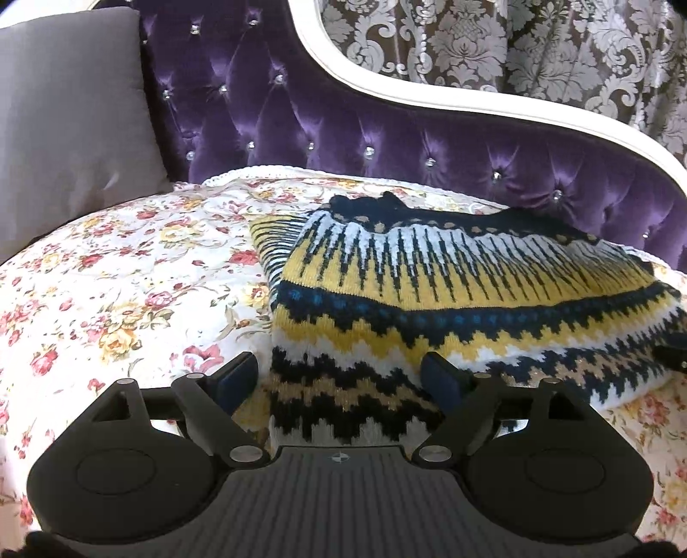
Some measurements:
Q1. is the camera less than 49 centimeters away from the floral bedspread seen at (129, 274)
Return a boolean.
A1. True

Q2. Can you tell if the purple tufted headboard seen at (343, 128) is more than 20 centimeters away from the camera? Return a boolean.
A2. True

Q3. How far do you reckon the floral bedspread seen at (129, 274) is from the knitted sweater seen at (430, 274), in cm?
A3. 21.4 centimeters or so.

